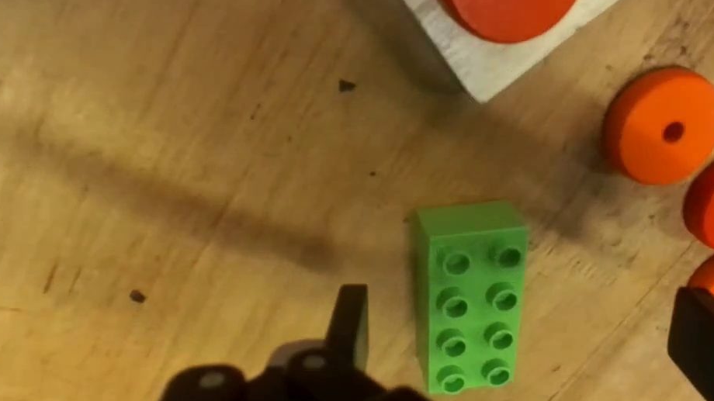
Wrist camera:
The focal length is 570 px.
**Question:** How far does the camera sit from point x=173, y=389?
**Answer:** about 107 mm

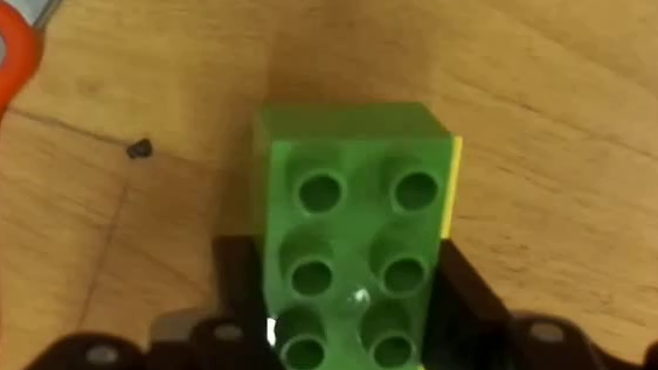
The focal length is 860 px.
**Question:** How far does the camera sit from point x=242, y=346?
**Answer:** about 122 mm

